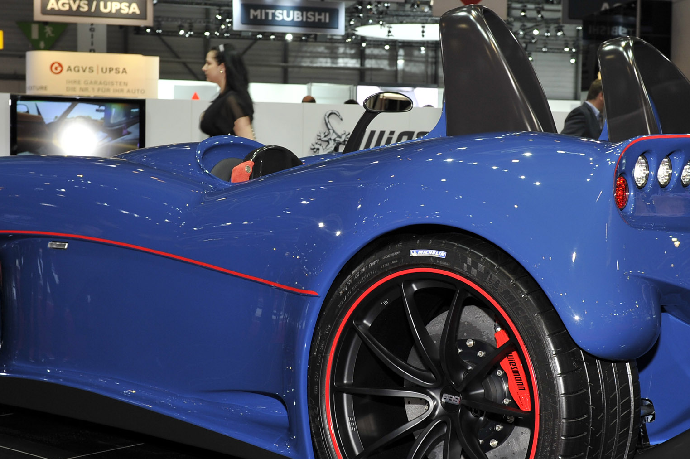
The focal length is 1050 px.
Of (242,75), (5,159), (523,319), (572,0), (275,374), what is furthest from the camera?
(572,0)

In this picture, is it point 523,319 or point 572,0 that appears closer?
point 523,319

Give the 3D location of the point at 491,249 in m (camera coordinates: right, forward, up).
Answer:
(0.33, 2.33, -0.04)

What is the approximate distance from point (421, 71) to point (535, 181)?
3717cm

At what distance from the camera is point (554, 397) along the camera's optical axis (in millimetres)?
2173

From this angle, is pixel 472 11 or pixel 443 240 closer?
pixel 443 240

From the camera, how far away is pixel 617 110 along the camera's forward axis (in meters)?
3.01

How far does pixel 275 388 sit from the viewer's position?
2.70 metres

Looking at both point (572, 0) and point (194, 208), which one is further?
point (572, 0)

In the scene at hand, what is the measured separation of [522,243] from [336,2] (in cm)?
2404

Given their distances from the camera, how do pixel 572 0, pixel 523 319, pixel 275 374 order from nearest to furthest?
pixel 523 319, pixel 275 374, pixel 572 0

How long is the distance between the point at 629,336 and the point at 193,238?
1.28 metres

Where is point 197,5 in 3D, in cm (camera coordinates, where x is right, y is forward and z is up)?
(-480, 3460, 731)

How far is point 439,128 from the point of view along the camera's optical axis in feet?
10.2

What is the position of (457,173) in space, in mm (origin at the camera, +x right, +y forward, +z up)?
(258, 2396, 128)

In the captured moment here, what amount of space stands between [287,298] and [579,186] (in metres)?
0.83

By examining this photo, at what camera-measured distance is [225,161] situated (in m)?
3.58

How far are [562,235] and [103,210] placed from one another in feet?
4.96

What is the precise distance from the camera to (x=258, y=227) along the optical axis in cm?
275

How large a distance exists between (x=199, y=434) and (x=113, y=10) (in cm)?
1917

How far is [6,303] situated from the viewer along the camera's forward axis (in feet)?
11.4

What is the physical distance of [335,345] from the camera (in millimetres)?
2511

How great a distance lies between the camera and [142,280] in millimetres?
3035
